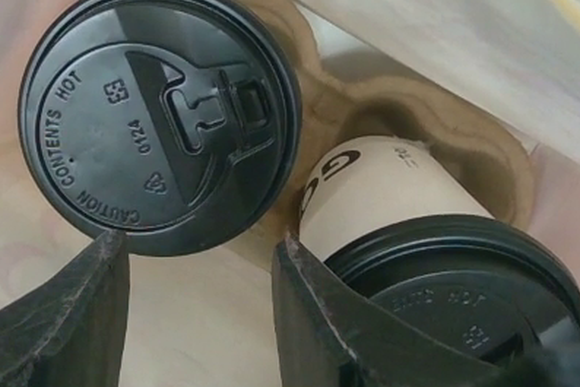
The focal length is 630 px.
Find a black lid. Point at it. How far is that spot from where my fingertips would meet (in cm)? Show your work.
Where the fingertips would meet: pixel (198, 248), depth ≈ 14.9 cm
Black lid: pixel (161, 97), depth ≈ 18.9 cm
Forward = object depth − fingertip depth = 18.9 − 14.9 = 4.0 cm
Right of the fingertips ≈ -1.2 cm
Down from the fingertips ≈ -4.0 cm
Distance = √(forward² + right² + down²) = √(4.0² + (-1.2)² + (-4.0)²) = 5.8 cm
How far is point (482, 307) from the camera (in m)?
0.18
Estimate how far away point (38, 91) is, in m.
0.18
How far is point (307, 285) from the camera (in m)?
0.11
